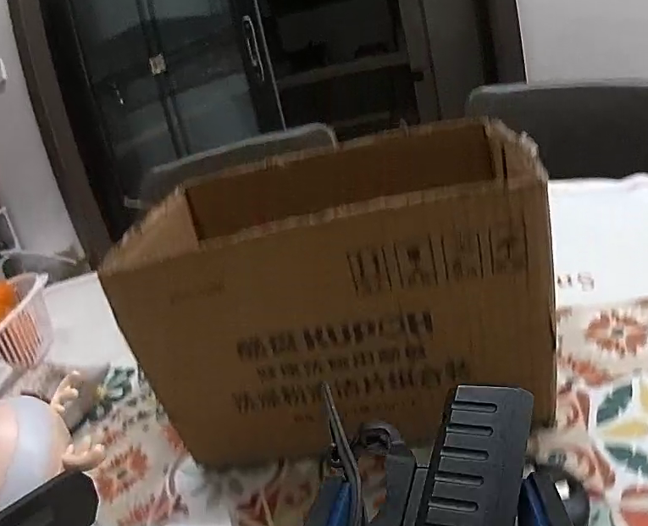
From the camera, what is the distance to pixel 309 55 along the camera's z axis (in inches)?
127.02

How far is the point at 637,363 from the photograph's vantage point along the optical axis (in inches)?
11.46

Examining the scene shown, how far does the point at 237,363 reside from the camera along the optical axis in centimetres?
27.0

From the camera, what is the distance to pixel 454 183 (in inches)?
13.98

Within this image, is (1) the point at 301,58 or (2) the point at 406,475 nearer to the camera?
(2) the point at 406,475

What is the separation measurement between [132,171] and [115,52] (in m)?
0.430

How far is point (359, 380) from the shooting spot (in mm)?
266

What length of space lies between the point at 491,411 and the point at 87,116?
1896mm

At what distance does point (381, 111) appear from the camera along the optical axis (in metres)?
3.242

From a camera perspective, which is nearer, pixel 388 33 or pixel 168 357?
pixel 168 357

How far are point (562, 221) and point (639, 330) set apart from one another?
21.4cm

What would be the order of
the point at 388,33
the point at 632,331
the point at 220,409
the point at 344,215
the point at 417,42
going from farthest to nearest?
the point at 388,33 > the point at 417,42 > the point at 632,331 > the point at 220,409 > the point at 344,215

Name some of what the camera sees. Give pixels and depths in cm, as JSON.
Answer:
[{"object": "black ribbed bike light", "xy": [469, 524], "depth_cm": 9.0}]

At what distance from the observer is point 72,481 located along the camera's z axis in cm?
13.5

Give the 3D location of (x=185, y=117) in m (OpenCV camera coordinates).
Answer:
(-0.465, -0.485, 1.642)

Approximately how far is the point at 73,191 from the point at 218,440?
1688mm

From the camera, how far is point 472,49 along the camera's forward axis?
1.476 metres

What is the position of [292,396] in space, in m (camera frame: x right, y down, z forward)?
(-0.018, 0.071, 0.276)
